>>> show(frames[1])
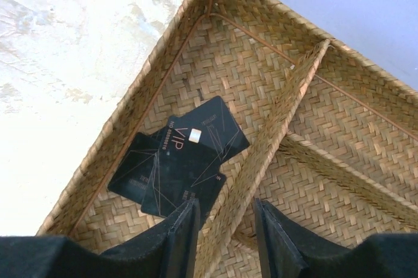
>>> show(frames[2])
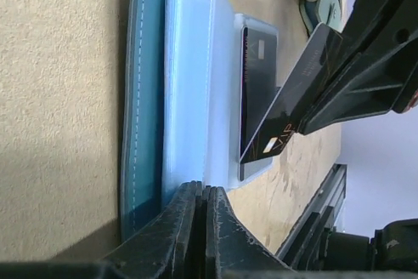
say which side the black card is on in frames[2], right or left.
right
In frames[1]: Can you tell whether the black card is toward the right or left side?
left
